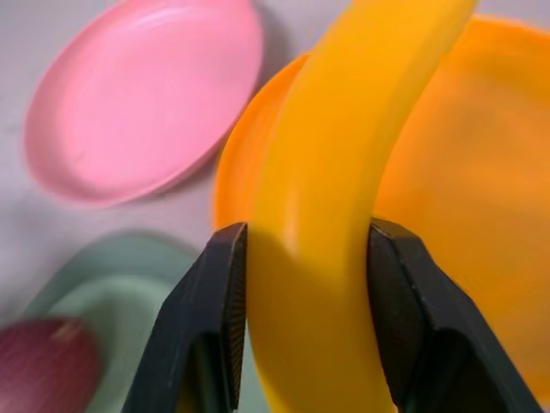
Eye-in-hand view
Which object has the greater depth, the spot at (291, 32) or the spot at (47, 340)?
spot at (291, 32)
Which object has the greater depth, the spot at (357, 292) or the spot at (142, 210)?
spot at (142, 210)
Which object has the greater depth, the spot at (88, 180) or the spot at (257, 268)?
spot at (88, 180)
Distance of the spot at (357, 292) relative to the spot at (142, 210) (millimeters)? Roughly is fine.
174
